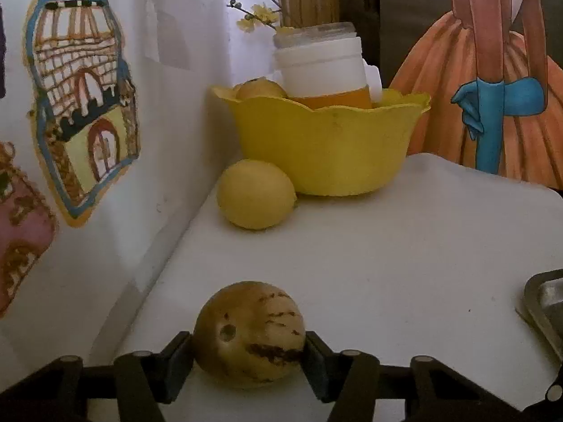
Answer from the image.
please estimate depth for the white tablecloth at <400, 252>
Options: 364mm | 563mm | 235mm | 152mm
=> 235mm
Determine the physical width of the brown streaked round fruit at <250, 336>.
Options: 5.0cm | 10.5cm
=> 5.0cm
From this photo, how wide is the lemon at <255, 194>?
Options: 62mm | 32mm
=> 62mm
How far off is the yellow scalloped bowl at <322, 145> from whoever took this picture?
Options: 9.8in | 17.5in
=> 9.8in
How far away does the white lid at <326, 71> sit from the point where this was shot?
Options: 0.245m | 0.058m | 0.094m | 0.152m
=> 0.245m
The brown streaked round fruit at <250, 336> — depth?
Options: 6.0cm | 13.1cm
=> 13.1cm
